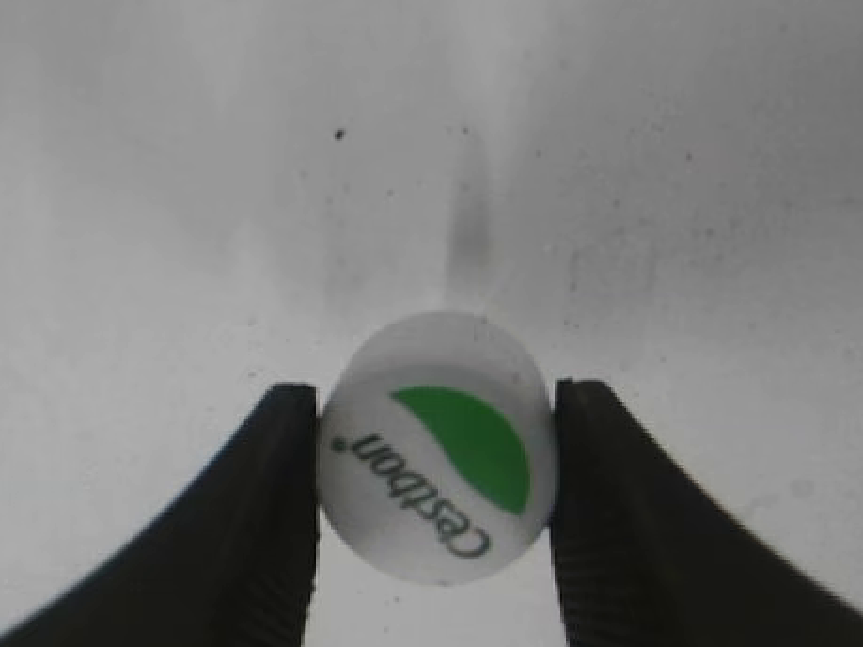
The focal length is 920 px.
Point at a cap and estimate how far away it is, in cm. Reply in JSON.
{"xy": [440, 473], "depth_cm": 11.2}
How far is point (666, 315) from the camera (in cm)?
14.7
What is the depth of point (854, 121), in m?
0.136
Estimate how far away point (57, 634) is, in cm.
6.8
